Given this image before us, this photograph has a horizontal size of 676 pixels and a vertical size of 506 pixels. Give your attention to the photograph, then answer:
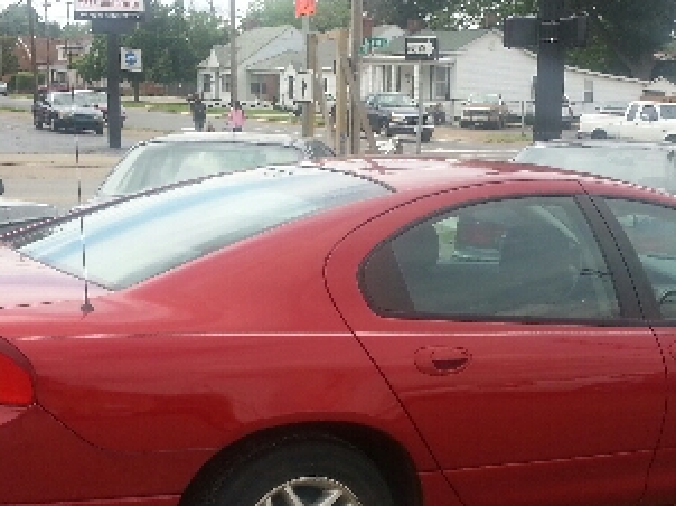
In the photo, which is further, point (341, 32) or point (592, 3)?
point (592, 3)

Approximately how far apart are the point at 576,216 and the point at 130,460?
5.93 ft

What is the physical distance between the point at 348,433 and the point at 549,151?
23.9 ft

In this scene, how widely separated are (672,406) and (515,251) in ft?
2.50

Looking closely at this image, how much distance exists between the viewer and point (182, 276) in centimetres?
370

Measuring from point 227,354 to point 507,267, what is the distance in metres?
1.09

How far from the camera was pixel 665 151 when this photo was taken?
10261mm

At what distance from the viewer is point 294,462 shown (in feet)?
11.8

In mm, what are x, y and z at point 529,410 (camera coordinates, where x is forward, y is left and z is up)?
(3962, -604, -497)

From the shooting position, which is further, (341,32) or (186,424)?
(341,32)

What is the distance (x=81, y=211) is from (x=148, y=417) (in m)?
1.59

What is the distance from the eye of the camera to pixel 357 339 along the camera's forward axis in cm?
370

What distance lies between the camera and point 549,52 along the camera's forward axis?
12.6m

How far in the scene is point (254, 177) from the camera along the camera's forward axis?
181 inches

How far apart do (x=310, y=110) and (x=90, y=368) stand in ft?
51.3

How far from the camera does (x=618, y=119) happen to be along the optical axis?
45.3 meters

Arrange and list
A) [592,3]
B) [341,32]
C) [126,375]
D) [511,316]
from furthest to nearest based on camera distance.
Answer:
1. [592,3]
2. [341,32]
3. [511,316]
4. [126,375]

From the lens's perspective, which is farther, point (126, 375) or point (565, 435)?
point (565, 435)

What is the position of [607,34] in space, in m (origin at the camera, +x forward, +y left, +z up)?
(71.10, -14.95, 12.04)

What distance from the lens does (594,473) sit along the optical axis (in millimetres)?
4160

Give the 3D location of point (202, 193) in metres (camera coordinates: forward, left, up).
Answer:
(4.54, 0.48, 0.21)

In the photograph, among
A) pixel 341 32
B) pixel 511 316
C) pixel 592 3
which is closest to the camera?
pixel 511 316

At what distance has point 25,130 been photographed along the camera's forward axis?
49446 millimetres
